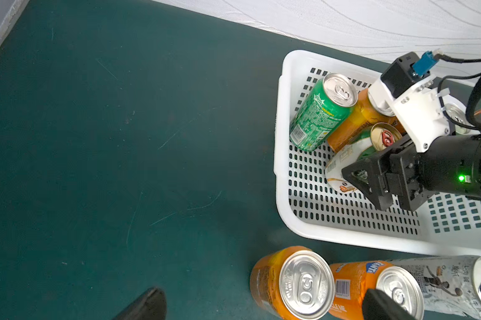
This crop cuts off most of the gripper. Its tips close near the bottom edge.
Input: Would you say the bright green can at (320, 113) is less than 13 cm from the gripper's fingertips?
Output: No
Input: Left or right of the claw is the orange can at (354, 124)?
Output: right
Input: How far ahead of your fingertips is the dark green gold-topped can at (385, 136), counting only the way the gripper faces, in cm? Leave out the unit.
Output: 21.1
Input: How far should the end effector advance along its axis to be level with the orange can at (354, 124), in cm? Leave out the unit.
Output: 25.7
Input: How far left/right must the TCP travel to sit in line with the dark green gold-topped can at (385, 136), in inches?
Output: 6.3 right
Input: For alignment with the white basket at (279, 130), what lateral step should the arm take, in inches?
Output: 0.7 right
